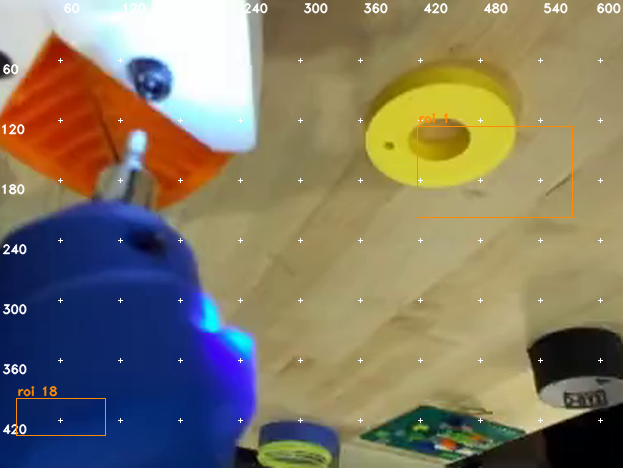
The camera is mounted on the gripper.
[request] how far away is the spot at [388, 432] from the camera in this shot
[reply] Maybe 0.848m.
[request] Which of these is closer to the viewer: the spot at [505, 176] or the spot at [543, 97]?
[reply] The spot at [543, 97] is closer to the camera.
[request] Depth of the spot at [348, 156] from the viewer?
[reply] Its depth is about 0.410m.
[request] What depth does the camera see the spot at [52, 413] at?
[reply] I'd say 0.070m.
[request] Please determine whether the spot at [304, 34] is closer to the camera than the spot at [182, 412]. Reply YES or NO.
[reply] NO
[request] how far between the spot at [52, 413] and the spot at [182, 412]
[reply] I get 0.016m.
